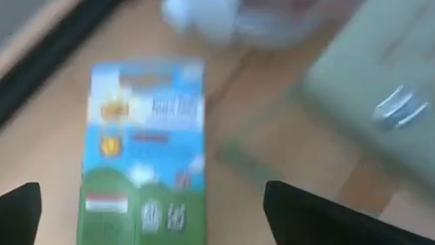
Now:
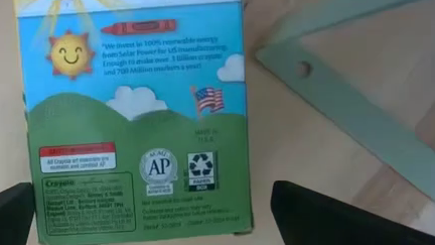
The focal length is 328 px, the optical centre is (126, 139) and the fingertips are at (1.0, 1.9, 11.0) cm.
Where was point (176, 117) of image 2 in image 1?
[163, 187]
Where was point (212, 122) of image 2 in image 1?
[184, 192]
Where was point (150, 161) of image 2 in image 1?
[146, 211]
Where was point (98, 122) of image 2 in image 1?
[120, 185]
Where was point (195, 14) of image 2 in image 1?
[178, 135]
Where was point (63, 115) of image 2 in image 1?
[102, 178]
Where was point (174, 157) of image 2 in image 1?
[160, 211]
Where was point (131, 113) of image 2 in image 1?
[139, 182]
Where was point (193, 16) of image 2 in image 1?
[177, 136]
